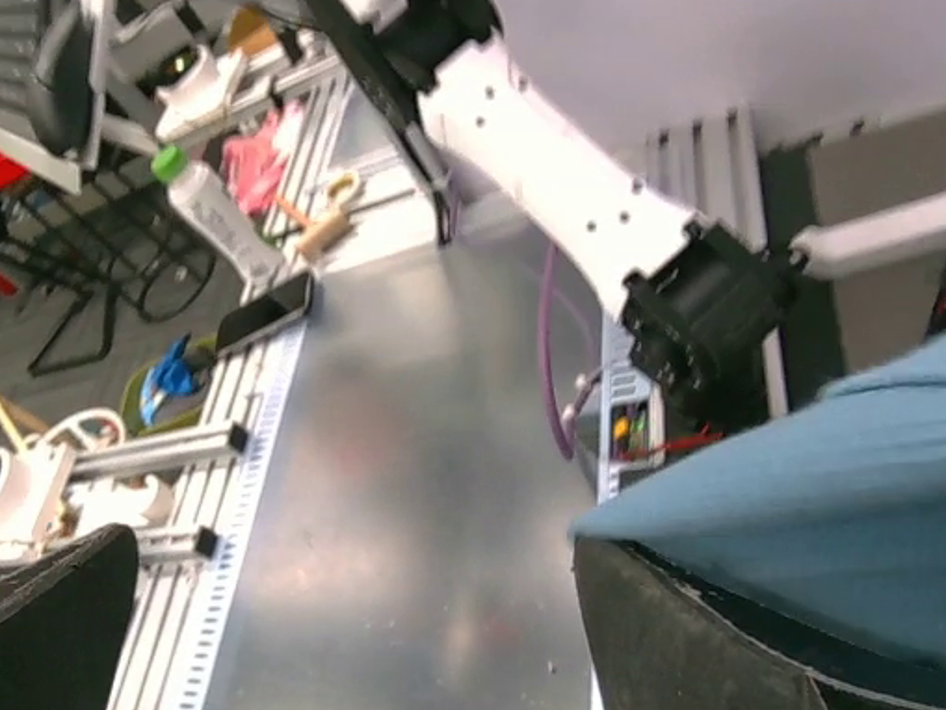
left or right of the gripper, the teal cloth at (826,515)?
right

